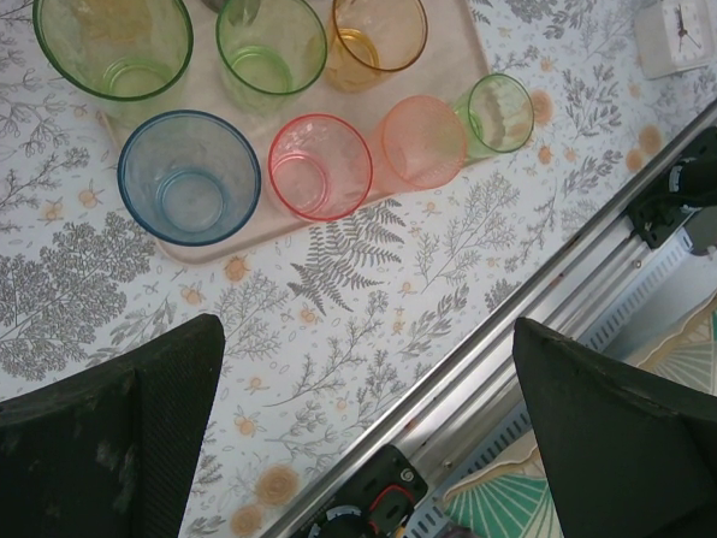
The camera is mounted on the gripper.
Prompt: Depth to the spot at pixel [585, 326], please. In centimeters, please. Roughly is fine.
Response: 57 centimeters

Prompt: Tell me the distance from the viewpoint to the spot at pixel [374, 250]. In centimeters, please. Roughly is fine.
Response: 48 centimeters

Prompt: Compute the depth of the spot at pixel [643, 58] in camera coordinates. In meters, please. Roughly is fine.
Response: 0.60 meters

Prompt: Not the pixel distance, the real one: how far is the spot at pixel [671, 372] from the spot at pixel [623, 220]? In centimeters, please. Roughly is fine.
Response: 20 centimeters

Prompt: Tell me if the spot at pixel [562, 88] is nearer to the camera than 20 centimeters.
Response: No

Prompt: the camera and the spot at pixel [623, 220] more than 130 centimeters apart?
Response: No

